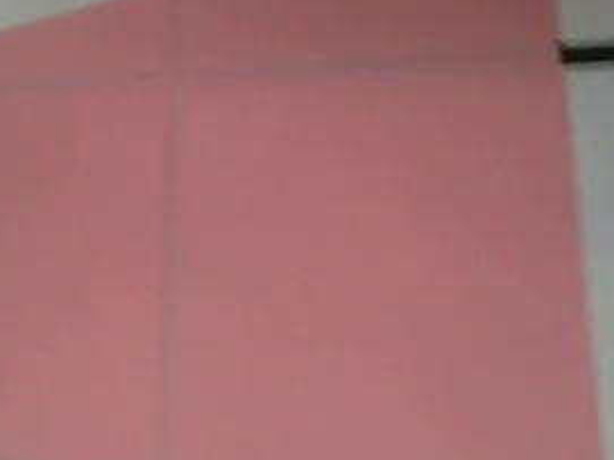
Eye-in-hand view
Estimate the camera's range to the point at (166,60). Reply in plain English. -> Around 20.1cm.
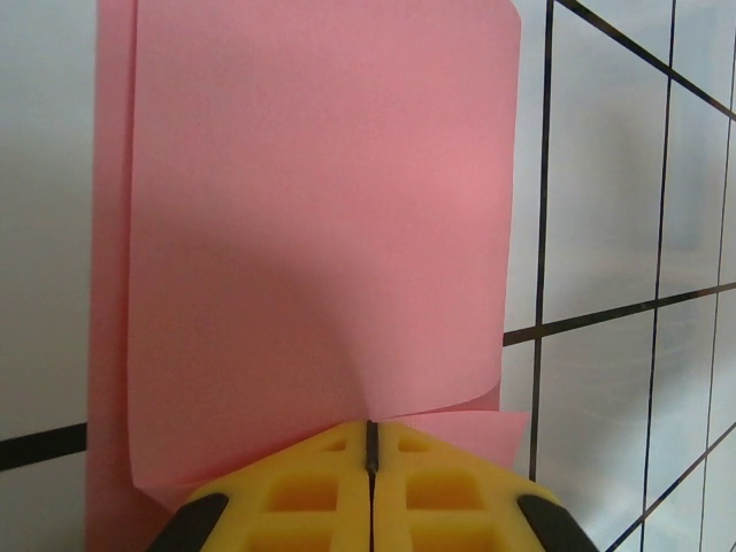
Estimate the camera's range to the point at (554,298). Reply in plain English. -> Around 14.4cm.
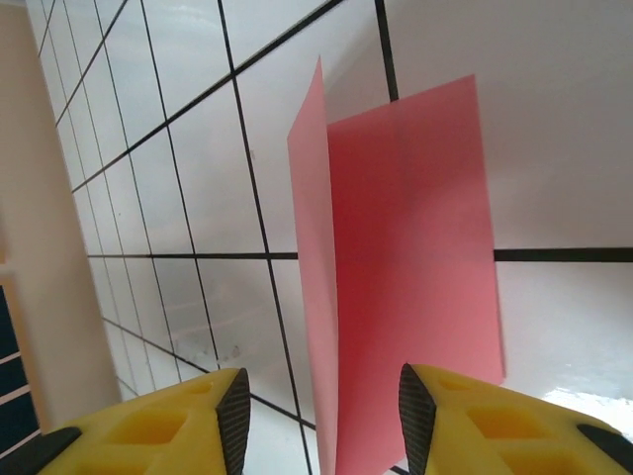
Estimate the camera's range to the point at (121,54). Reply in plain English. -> Around 32.6cm.
